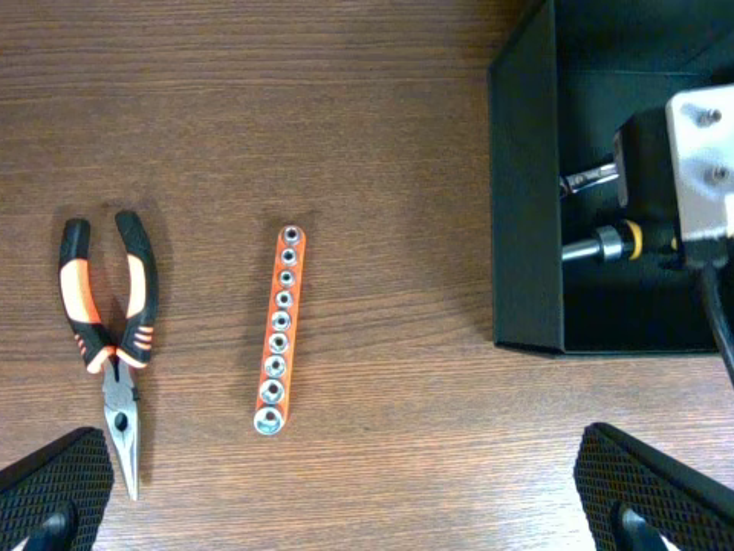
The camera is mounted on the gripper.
[request] What's the camera depth reading for the container at pixel column 526, row 184?
[reply] 26.8 cm.
[request] Is the worktop at pixel column 315, row 123 in excess of 20 cm from the lens?
[reply] Yep.
[request] Please compute the straight-line distance between the surface at column 652, row 120 and the surface at column 298, row 202.
[reply] 19.2 cm.
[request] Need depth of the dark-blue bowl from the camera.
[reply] I don't see any dark-blue bowl in this image.
[request] depth from camera for the socket rail
[reply] 28.2 cm.
